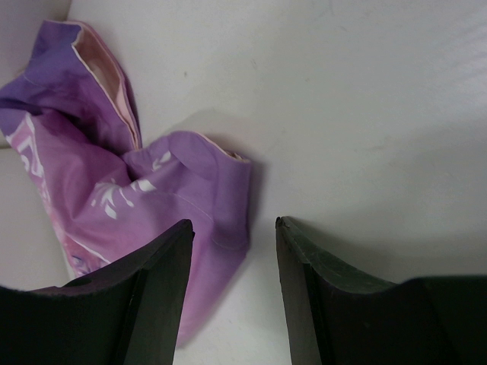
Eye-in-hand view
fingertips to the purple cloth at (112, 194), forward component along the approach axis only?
Something like 0.031 m.
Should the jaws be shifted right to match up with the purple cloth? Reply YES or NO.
NO
